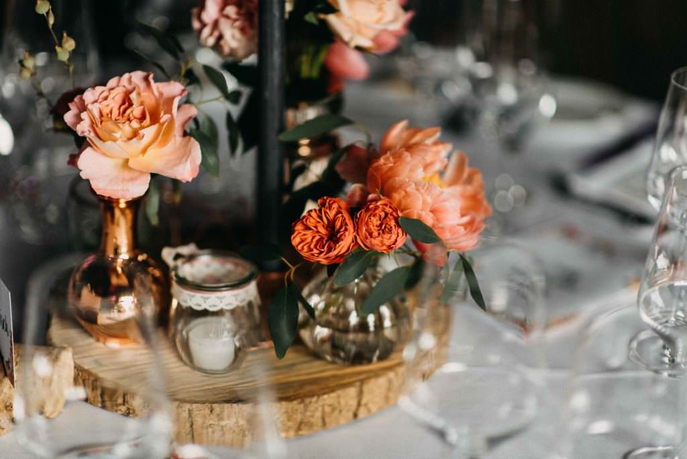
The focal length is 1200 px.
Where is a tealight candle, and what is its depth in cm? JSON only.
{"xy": [211, 343], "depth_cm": 87.5}
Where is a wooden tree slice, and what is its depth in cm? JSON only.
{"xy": [237, 390], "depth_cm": 83.9}
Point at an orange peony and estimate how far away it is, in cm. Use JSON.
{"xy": [429, 186], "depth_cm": 85.3}
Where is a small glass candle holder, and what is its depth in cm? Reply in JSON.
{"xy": [213, 308], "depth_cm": 87.3}
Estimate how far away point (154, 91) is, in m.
0.86
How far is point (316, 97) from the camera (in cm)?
99.5
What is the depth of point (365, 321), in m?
0.92
